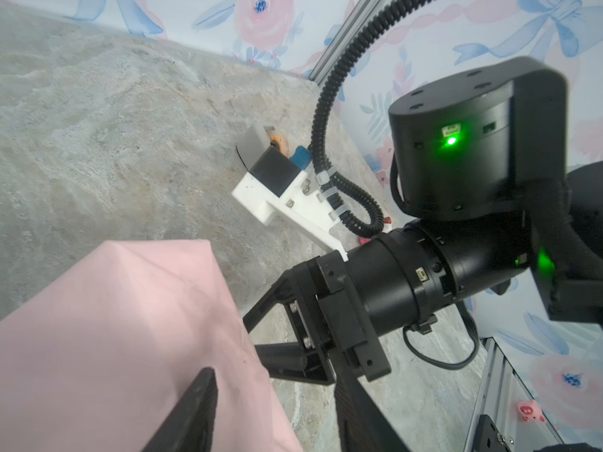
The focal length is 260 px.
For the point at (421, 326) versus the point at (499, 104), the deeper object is the point at (421, 326).
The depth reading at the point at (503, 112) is 4.9 inches.
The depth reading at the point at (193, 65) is 16.3 inches.
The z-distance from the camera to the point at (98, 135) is 10.3 inches.
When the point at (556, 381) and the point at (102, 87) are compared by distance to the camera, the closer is the point at (102, 87).
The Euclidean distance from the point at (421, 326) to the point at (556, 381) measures 25.1 inches.
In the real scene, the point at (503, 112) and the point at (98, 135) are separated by 13.2 inches, point to point.
